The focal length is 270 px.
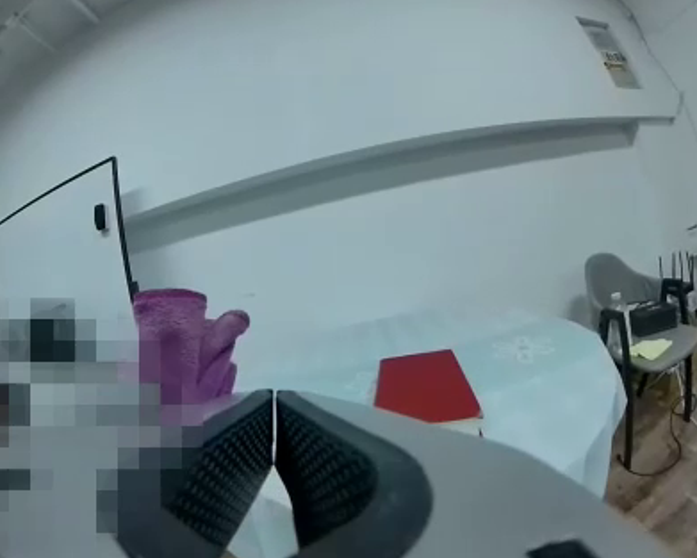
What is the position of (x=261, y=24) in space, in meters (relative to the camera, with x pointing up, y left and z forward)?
(1.244, 0.354, 0.932)

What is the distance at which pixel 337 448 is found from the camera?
8.0 centimetres

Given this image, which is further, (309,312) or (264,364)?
(309,312)

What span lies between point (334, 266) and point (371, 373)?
57.9 cm

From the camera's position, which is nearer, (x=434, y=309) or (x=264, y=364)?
(x=264, y=364)

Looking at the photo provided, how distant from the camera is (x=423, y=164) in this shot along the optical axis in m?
1.189

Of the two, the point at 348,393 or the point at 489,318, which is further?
the point at 489,318

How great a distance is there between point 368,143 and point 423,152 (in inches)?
12.61

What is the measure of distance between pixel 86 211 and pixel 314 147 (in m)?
1.014

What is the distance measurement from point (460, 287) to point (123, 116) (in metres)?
1.841

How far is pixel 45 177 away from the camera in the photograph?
844mm

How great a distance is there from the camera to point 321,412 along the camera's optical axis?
0.315ft

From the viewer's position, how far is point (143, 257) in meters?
1.090

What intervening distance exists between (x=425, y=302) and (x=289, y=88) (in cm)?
111.3

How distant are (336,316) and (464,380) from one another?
76.2 centimetres

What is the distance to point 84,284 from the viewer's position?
0.781m

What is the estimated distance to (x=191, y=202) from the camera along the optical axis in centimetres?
102.9

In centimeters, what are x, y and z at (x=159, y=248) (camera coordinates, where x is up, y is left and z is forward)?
(13.7, 91.4, 109.5)

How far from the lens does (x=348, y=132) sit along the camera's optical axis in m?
1.006

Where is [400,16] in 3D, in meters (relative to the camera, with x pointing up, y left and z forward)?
(1.258, -0.334, 1.005)

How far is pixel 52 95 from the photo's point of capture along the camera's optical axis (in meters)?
0.786
